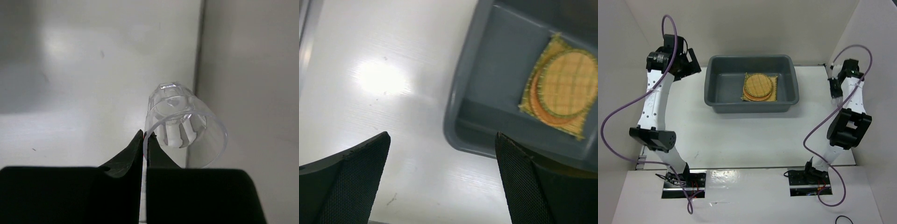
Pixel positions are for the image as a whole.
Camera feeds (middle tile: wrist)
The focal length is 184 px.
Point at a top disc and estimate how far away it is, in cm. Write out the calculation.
Position in the image: (570, 84)
Endpoints: (567, 50), (567, 117)
Apparent size = 117 − 50 = 67 px
Actual size ≈ 17.3 cm
Distance from the camera = focal length × actual size / apparent size = 184 × 17.3 / 67 = 47.5 cm
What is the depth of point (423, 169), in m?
0.477
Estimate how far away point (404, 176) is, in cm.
47.2
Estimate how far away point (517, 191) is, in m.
0.101
